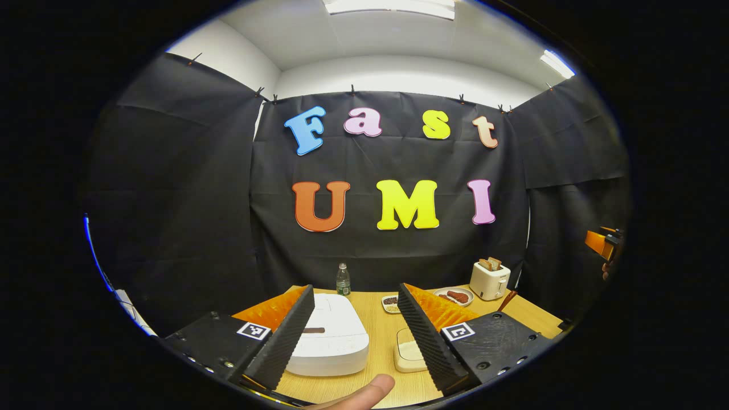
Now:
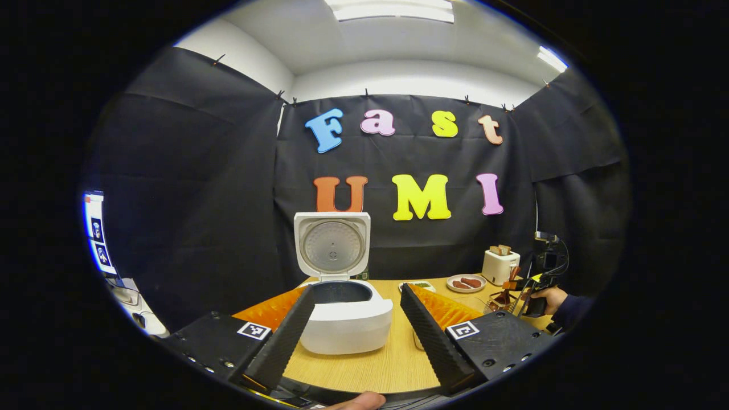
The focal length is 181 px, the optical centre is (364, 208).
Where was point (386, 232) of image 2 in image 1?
[370, 242]
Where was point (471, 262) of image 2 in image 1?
[459, 273]
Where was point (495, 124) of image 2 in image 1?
[491, 126]
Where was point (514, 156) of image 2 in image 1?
[508, 161]
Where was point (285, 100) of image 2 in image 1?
[264, 97]
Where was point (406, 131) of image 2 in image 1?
[394, 131]
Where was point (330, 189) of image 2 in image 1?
[309, 196]
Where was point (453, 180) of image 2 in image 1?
[443, 187]
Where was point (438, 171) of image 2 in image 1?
[427, 176]
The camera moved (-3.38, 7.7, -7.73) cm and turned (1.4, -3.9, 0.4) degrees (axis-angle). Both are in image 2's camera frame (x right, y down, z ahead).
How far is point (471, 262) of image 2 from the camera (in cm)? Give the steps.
Same point in image 1: (459, 273)
Lens distortion: too large to triangulate
Depth ≈ 97.9 cm
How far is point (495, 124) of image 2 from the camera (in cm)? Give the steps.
Same point in image 1: (491, 126)
Lens distortion: too large to triangulate
Depth ≈ 100.0 cm
